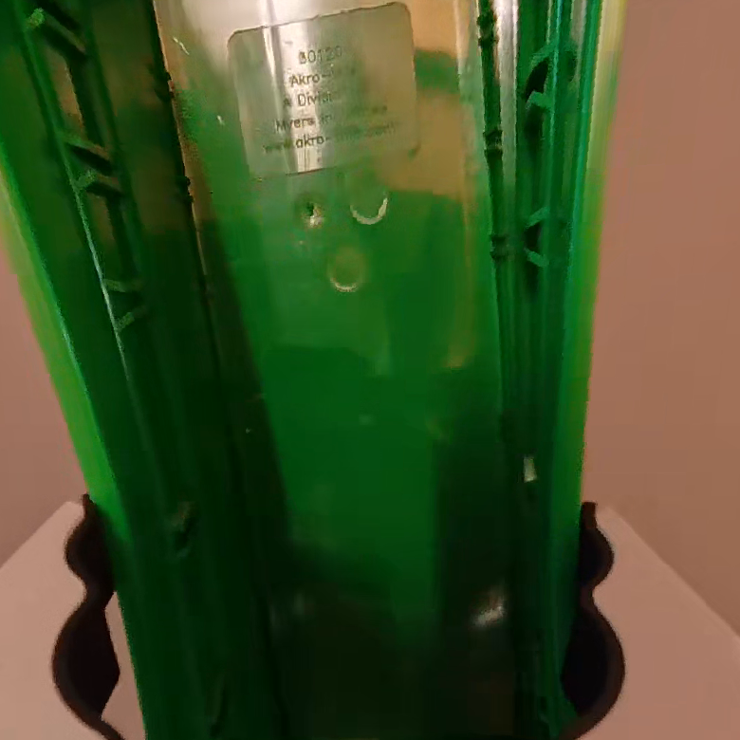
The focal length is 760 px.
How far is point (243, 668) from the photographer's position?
0.601 feet

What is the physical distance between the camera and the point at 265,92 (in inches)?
7.93

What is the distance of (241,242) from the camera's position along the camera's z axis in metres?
0.203

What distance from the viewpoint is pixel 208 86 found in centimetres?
20.2

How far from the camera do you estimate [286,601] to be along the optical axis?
209mm

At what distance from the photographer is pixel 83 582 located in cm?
10.1

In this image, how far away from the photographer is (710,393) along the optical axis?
1.155 ft

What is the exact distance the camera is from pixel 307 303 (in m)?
0.203

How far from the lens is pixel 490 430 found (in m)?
0.202
